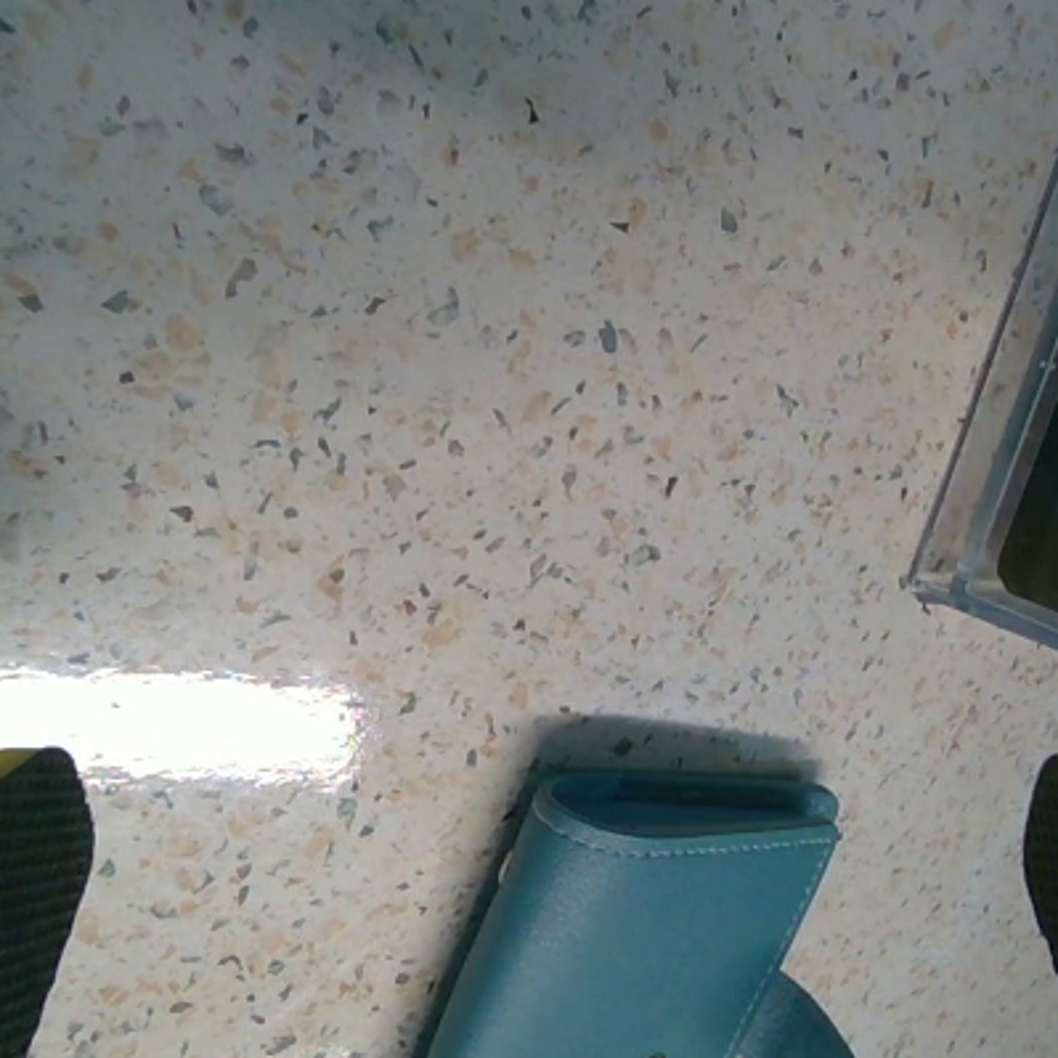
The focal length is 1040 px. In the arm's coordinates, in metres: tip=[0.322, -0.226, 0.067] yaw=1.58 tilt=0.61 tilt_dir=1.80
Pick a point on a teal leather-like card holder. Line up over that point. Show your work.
Teal leather-like card holder: pixel (648, 921)
Where the gripper would land: (319, 568)
Gap right in the image ≈ 0.045 m
Gap up in the image ≈ -0.072 m
Image right, in the arm's axes = (cos(yaw), sin(yaw)) = (cos(1.58), sin(1.58)) = (-0.009, 1.000)
Image up, in the arm's axes = (-sin(yaw), cos(yaw)) = (-1.000, -0.009)
Move = gap right × image right + gap up × image up = 0.045 × (-0.009, 1.000) + (-0.072) × (-1.000, -0.009) = (0.072, 0.046) m
Goal = tip + move = (0.322, -0.226) + (0.072, 0.046) = (0.394, -0.180) m
Distance to move = √(0.072² + 0.046²) = 0.085 m
Lined up before the move (within 0.02 m)? 0.085 ≥ 0.02, so no
